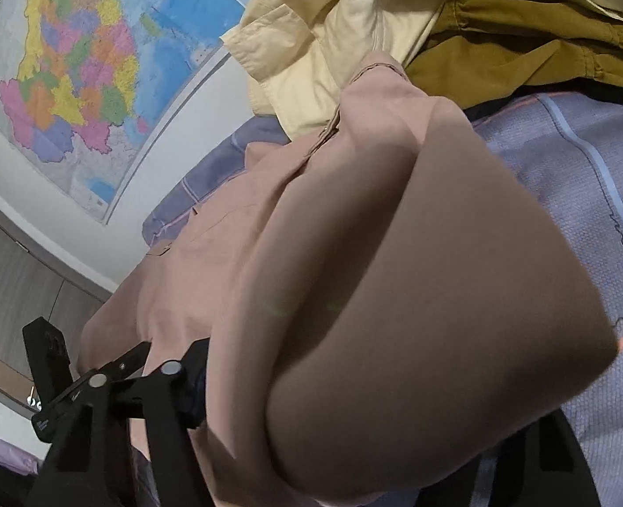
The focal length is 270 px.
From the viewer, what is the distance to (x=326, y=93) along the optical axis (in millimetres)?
166

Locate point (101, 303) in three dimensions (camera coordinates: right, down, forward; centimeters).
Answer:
(-122.7, 30.3, 122.0)

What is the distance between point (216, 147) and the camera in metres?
0.418

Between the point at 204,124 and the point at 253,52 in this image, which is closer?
the point at 253,52

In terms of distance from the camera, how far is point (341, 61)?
0.145 meters

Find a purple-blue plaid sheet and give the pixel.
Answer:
(577,179)

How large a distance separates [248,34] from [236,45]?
13mm

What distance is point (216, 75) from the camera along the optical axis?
318 mm

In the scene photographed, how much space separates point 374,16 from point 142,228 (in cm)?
74.6

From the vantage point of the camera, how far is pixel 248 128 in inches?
14.59

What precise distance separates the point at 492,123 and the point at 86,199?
95.8 cm

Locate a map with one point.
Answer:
[71,68]

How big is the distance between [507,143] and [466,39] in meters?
0.076

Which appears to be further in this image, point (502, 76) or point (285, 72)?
point (285, 72)

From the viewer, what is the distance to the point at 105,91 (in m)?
0.325

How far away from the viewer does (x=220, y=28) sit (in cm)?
25.5

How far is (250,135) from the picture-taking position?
0.377 metres

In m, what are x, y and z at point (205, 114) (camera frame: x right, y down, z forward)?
(-0.175, -0.226, 0.380)

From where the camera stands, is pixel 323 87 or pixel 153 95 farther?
pixel 153 95
